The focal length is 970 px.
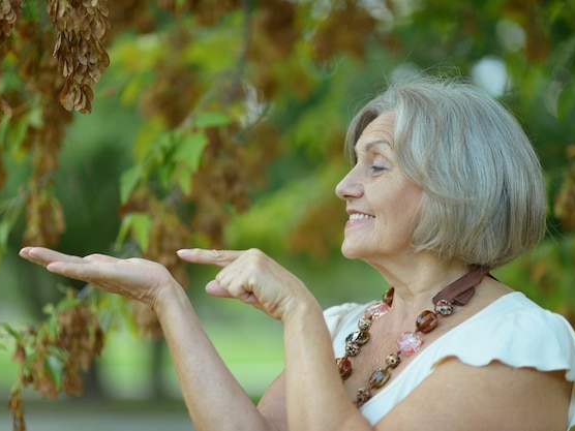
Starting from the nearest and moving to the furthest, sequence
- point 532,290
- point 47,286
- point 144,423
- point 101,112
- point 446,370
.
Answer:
point 446,370 < point 532,290 < point 101,112 < point 144,423 < point 47,286

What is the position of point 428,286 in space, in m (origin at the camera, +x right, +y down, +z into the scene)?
(0.38, 0.19, 2.64)

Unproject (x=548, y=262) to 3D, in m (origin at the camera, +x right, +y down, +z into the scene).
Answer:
(1.43, 0.26, 5.34)

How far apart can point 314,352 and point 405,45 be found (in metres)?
4.95

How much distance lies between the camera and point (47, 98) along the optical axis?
362 centimetres

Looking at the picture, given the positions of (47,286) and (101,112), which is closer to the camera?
(101,112)

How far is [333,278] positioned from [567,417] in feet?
48.2

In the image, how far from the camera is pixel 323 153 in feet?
26.6

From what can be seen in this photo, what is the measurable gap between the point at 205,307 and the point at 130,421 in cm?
1766

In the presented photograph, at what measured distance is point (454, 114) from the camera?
255 centimetres

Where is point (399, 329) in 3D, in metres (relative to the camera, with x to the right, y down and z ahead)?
(0.31, 0.31, 2.67)

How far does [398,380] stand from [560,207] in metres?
1.94

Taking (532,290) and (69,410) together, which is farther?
(69,410)

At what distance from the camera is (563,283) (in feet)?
20.8

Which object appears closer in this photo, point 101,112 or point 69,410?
point 101,112

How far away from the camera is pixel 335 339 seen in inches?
114

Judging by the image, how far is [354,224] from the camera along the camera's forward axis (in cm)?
261

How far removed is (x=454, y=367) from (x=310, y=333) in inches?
13.9

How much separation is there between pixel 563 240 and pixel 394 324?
9.57 ft

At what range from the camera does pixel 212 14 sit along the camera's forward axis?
4542 millimetres

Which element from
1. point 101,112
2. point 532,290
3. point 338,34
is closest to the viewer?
point 338,34

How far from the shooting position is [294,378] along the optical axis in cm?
221

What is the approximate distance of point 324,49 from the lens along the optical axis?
5.20 metres
